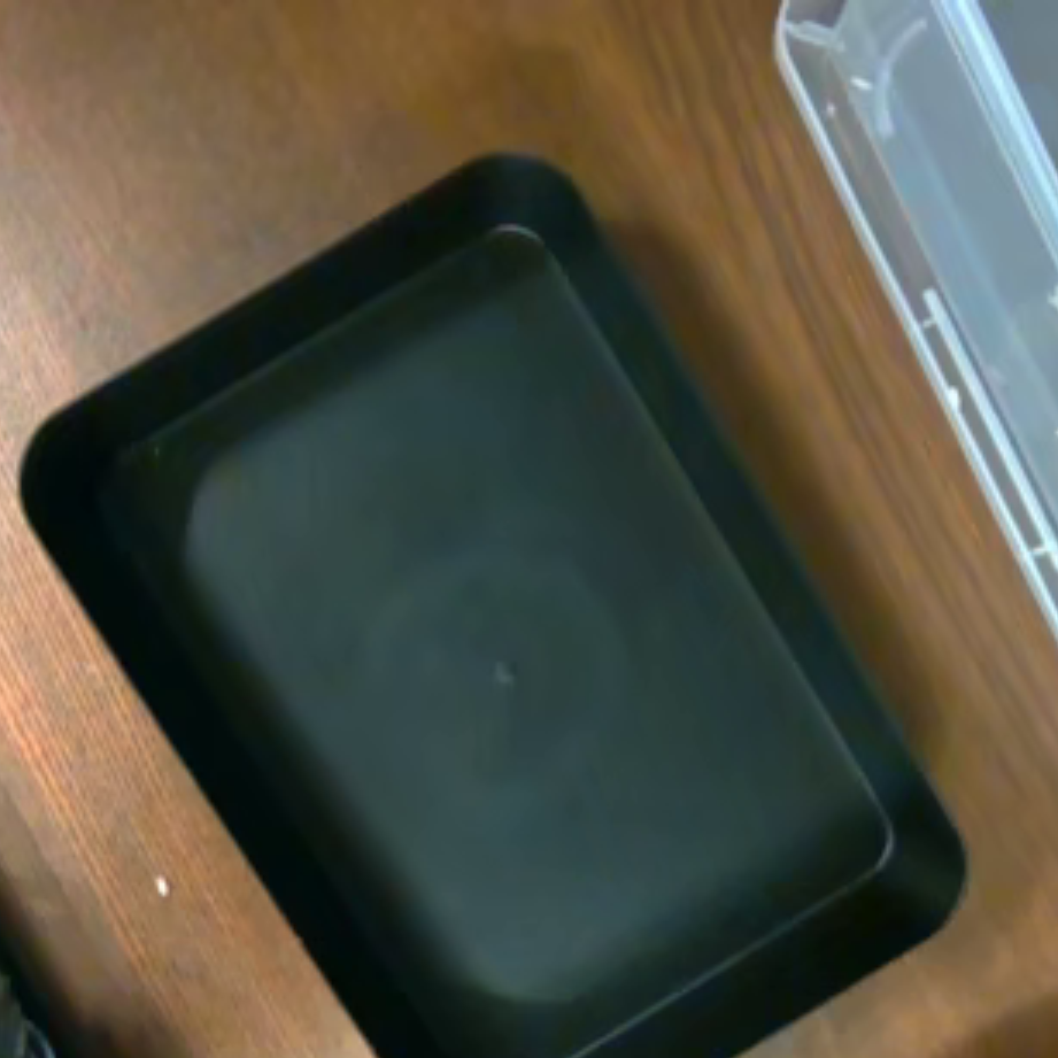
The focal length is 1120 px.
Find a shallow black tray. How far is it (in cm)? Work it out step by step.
Location: (408, 532)
Endpoints: (263, 290), (727, 1056)
Size in pixels = √((727 - 263)² + (1056 - 290)²) = 896 px
Actual size ≈ 28.1 cm
Distance = focal length × actual size / size in pixels = 1120 × 28.1 / 896 = 35.1 cm
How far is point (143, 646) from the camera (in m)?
0.353
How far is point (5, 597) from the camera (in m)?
0.359
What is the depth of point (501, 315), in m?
0.362
